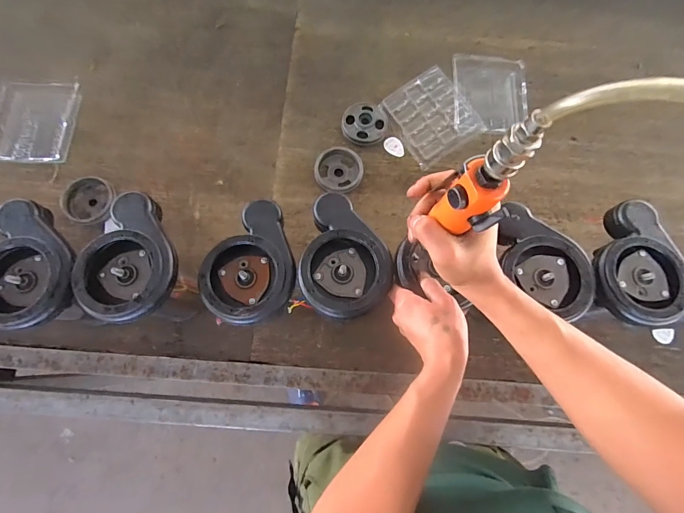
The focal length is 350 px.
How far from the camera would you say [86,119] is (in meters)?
0.720

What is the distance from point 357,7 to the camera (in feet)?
2.663

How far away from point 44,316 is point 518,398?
27.29 inches

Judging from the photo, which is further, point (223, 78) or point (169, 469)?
point (169, 469)

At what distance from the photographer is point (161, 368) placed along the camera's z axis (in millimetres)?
575

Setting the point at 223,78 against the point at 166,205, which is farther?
the point at 223,78

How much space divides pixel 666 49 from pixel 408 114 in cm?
65.4

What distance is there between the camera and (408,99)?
70.6 centimetres

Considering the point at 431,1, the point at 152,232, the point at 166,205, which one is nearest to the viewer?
the point at 152,232

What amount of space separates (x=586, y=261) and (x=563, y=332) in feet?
0.606

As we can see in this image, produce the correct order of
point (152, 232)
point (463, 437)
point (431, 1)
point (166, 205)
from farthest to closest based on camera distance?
point (431, 1) > point (166, 205) > point (463, 437) > point (152, 232)

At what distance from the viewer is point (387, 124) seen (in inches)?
27.76

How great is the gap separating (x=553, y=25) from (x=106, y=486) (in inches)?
74.17

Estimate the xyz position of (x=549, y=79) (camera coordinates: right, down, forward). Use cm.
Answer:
(43.8, -37.5, 74.3)

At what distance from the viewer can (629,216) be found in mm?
482

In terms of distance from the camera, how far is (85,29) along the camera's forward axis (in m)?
0.813

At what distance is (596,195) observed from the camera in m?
0.700

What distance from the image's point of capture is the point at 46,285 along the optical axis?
1.477 feet

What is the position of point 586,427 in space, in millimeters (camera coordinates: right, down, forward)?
(218, 152, 314)

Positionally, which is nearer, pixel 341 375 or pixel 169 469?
pixel 341 375

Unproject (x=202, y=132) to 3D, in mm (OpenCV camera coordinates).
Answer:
(-286, -253, 720)

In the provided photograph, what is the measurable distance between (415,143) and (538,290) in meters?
0.368

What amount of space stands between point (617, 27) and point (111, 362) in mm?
1283
